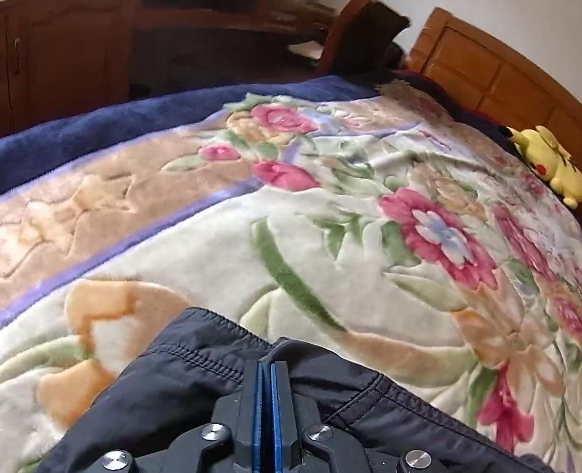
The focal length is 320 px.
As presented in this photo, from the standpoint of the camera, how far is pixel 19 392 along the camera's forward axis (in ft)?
0.427

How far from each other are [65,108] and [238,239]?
85.5cm

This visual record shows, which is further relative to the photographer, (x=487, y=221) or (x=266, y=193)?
(x=487, y=221)

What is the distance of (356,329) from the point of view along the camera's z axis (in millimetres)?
255

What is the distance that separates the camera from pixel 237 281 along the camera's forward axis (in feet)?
0.827

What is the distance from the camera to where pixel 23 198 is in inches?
9.59

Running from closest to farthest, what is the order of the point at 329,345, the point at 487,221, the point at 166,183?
the point at 329,345 < the point at 166,183 < the point at 487,221

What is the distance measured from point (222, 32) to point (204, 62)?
0.155m

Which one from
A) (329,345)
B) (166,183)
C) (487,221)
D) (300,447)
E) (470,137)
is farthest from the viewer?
(470,137)

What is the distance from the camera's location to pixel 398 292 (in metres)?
0.306

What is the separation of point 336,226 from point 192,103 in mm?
324

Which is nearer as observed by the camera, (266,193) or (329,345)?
(329,345)

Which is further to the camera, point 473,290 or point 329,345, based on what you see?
point 473,290

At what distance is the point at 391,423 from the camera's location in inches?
4.94

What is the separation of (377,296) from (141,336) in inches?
8.18

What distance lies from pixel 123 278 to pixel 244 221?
0.418 ft

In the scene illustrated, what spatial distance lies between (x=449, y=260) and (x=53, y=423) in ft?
1.447

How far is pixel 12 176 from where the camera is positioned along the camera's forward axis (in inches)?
10.20

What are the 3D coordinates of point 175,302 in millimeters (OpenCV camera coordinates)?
(-83, 46, 219)

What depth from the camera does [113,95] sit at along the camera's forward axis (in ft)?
2.774

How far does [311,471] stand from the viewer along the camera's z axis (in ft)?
0.197

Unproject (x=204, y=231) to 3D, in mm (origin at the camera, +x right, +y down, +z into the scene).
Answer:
(-77, -6, 282)

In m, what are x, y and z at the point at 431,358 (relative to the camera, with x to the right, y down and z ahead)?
(0.130, 0.105, 0.259)
